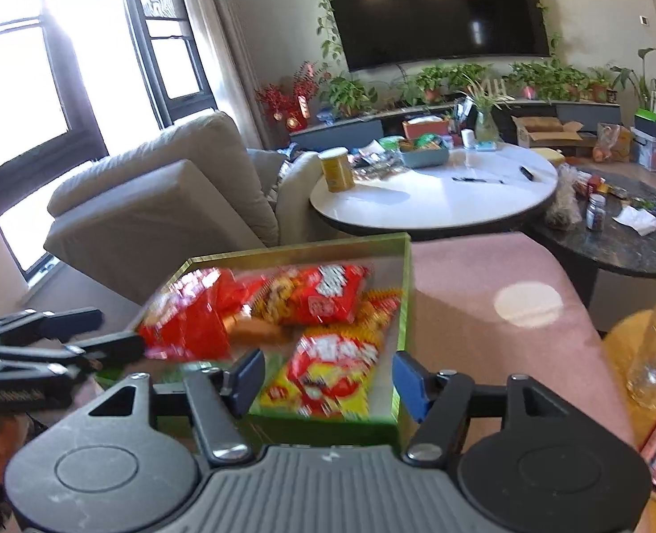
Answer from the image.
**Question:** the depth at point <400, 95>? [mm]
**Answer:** 2150 mm

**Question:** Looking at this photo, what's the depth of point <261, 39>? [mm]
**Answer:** 2050 mm

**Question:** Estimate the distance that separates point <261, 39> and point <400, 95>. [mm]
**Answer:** 1143 mm

